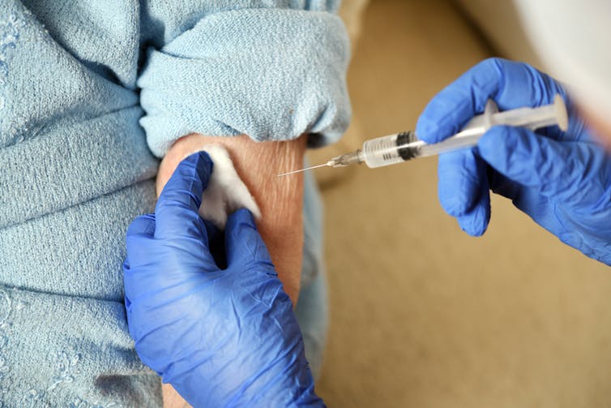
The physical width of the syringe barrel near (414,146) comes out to 13 millimeters.
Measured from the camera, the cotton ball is 414 millimeters away.
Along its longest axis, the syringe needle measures 28 millimeters.
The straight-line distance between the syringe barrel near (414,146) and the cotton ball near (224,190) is 101 millimeters.
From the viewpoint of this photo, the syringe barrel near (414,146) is 384 millimeters away.
